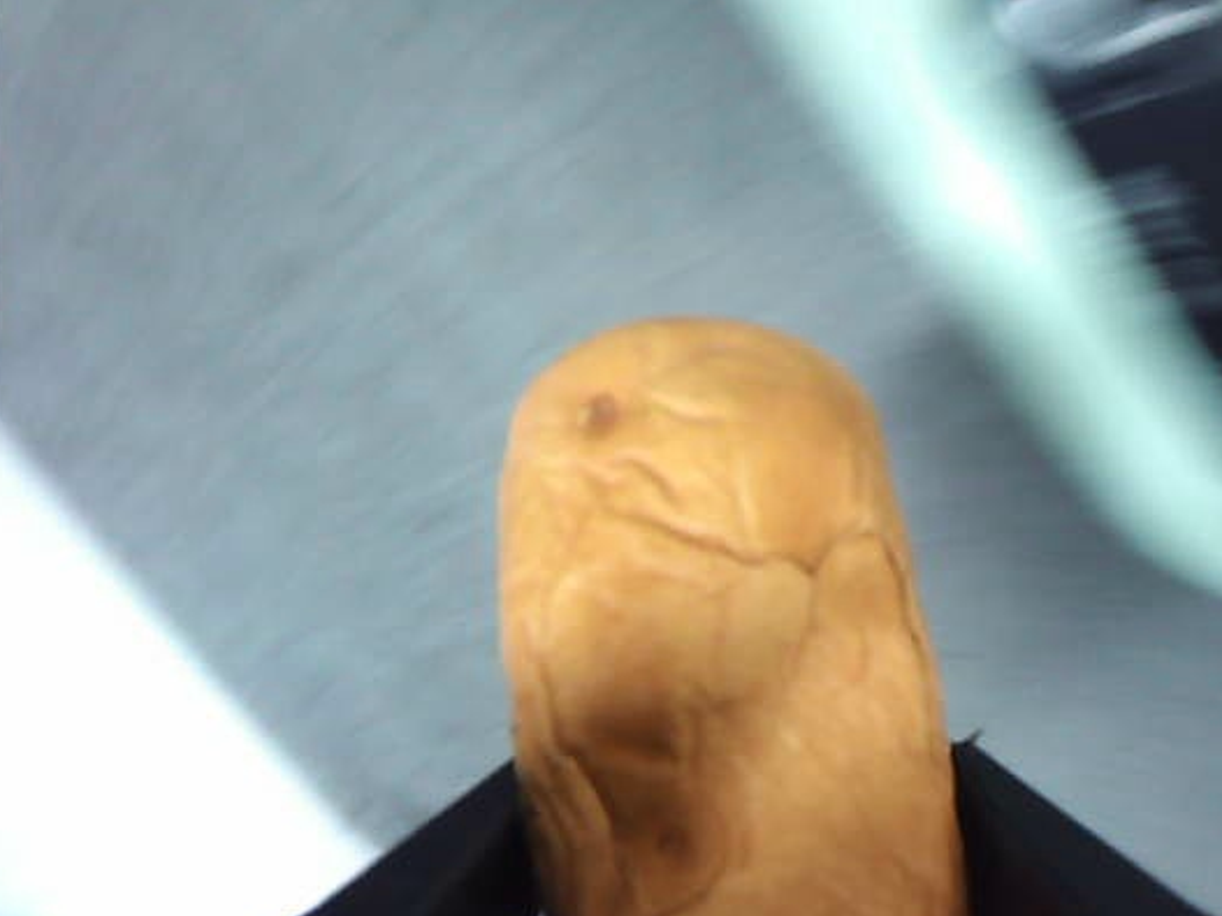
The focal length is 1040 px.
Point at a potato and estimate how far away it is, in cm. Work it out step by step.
Location: (729, 722)
Opposite edges: (514, 732), (938, 686)
Apparent size = √((938 - 514)² + (732 - 686)²) = 426 px
Actual size ≈ 4.4 cm
Distance from the camera = focal length · actual size / apparent size = 1040 · 4.4 / 426 = 10.7 cm
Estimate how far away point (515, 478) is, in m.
0.112
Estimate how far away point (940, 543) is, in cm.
26.7
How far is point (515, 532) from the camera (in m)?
0.110
